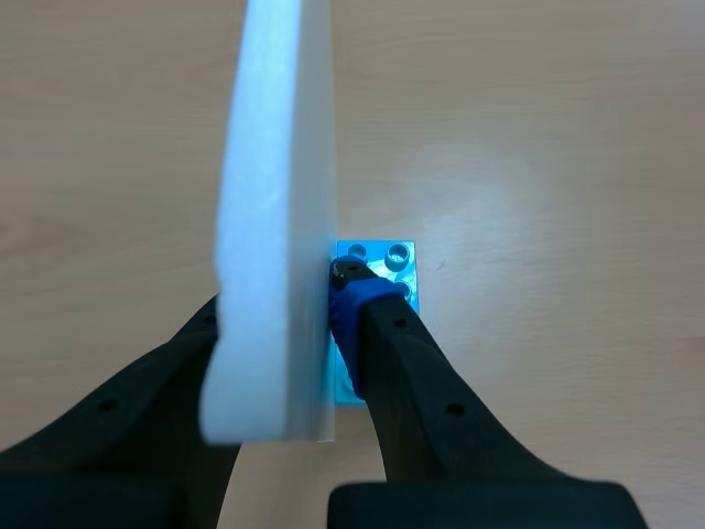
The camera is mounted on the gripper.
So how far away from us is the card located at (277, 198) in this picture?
about 7.1 centimetres
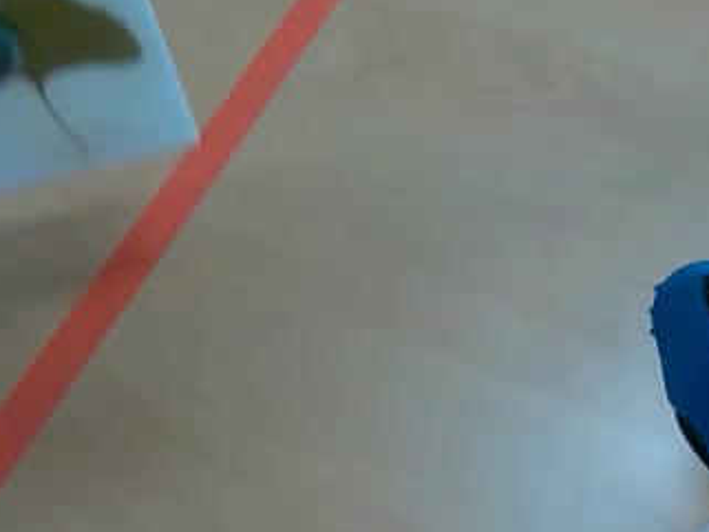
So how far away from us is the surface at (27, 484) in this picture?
about 32.5 centimetres
